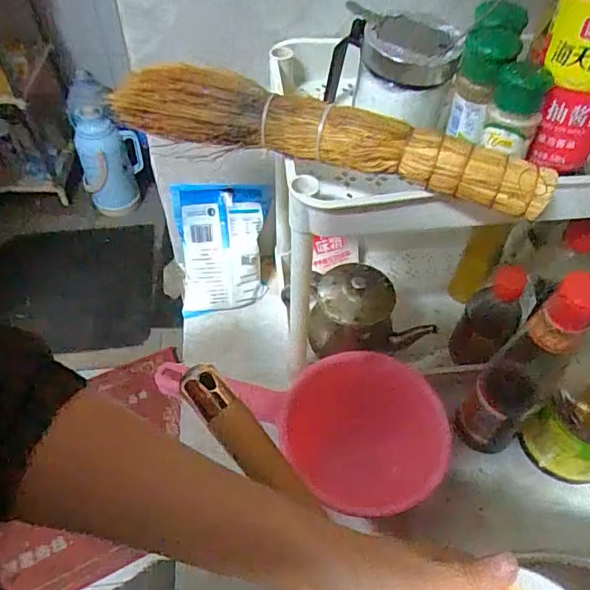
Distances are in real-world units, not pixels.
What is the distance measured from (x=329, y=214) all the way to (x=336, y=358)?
207 mm

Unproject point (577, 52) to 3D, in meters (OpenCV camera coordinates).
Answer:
(0.188, -0.161, 0.332)

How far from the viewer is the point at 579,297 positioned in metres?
0.37

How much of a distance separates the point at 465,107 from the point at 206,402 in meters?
0.30

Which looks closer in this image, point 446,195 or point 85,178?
point 446,195

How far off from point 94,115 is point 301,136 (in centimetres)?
149.3

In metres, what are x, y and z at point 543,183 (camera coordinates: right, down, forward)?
(0.156, -0.070, 0.316)

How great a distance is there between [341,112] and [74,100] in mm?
1559

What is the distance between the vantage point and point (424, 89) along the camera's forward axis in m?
0.39

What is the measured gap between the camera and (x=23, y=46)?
165.9cm

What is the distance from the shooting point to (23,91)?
67.81 inches

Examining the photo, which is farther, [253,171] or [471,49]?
[253,171]

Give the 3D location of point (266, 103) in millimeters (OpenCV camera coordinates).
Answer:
(-19, -131, 350)

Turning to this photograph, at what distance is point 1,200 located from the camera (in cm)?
181.2

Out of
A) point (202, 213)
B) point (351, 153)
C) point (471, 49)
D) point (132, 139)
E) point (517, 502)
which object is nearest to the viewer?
point (351, 153)

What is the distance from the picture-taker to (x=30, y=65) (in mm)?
1696

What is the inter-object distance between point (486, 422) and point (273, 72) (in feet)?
1.33

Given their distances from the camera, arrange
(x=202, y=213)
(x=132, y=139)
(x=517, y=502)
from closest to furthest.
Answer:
1. (x=517, y=502)
2. (x=202, y=213)
3. (x=132, y=139)

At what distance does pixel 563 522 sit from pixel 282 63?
532mm

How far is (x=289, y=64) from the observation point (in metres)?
0.47

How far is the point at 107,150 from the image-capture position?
171.1 cm

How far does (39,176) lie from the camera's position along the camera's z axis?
181.0cm

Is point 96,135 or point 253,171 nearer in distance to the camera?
point 253,171
